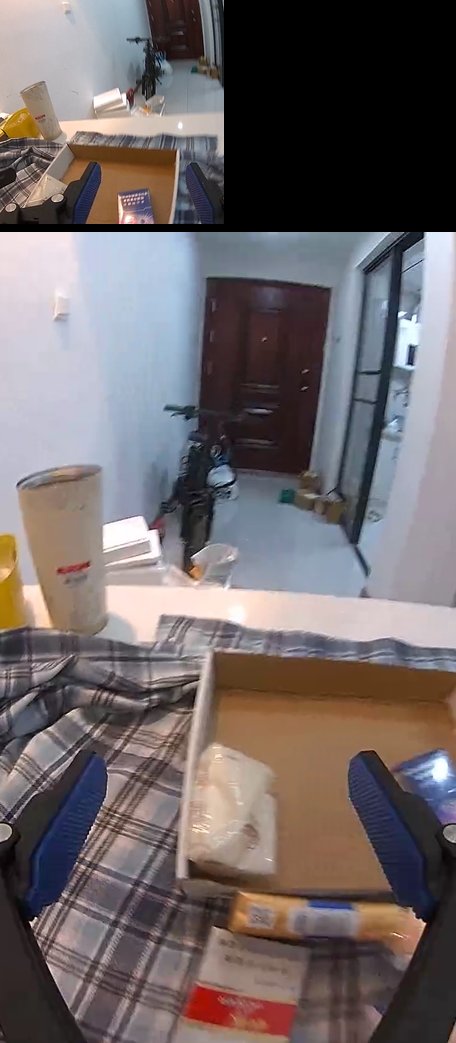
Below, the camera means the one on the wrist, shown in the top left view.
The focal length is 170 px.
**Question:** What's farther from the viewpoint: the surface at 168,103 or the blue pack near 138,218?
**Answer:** the surface at 168,103

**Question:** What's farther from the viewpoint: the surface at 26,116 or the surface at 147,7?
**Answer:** the surface at 147,7

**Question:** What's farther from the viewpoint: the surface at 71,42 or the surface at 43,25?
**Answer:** the surface at 71,42

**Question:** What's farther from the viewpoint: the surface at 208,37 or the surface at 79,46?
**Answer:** the surface at 208,37

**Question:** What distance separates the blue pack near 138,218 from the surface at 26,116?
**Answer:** approx. 0.49 m

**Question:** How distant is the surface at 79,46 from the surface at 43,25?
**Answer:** approx. 0.43 m

